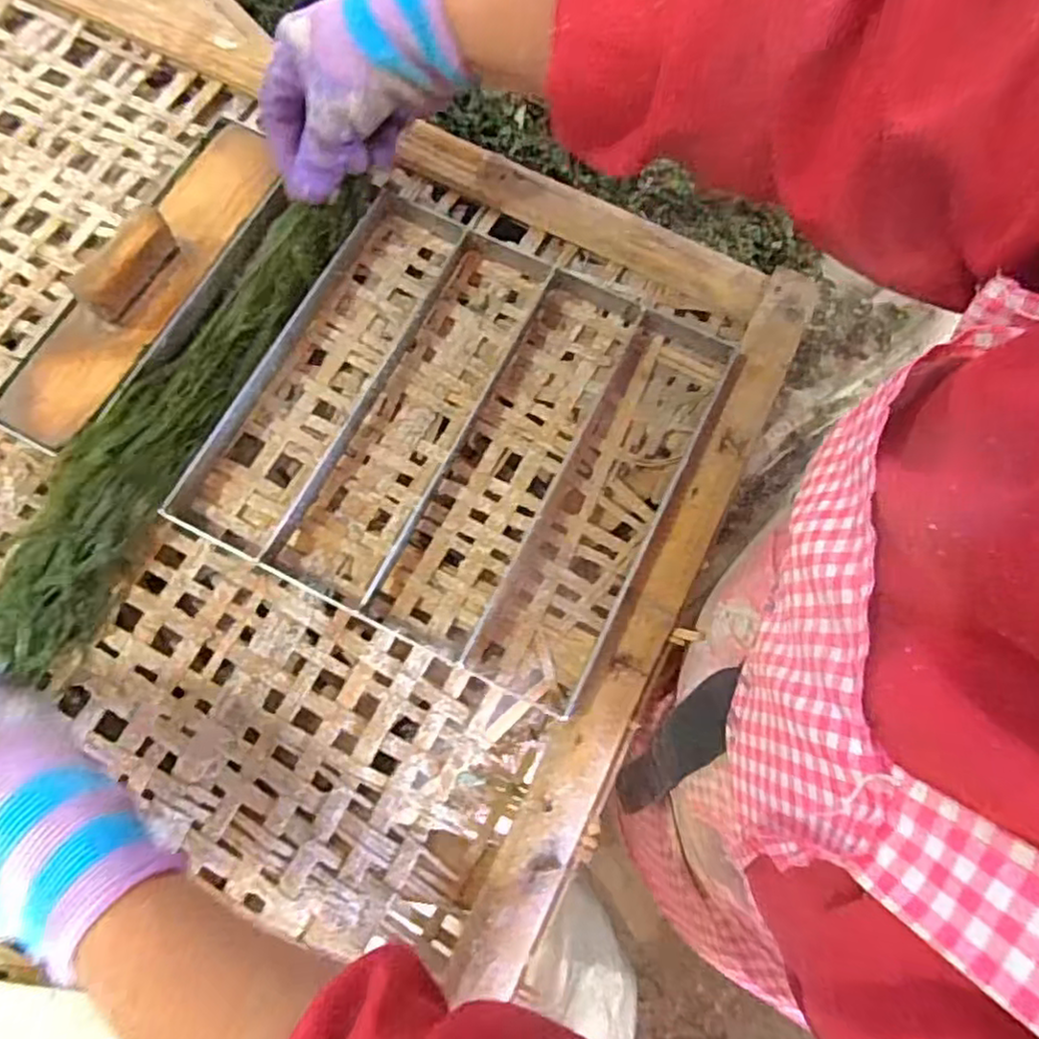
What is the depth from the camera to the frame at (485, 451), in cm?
39.2
